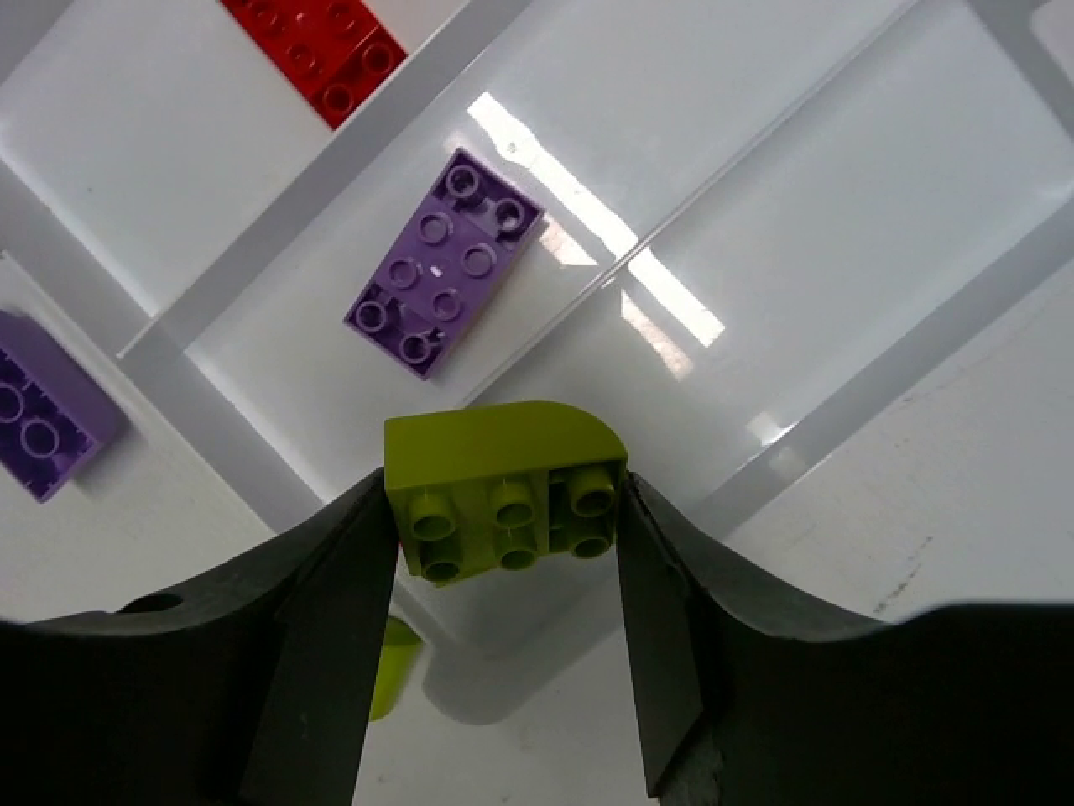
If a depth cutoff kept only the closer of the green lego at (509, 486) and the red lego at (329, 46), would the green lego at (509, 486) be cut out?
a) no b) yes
a
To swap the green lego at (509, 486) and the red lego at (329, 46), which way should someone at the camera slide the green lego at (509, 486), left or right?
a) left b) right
a
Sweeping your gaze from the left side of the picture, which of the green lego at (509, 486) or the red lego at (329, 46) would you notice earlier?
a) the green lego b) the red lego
b
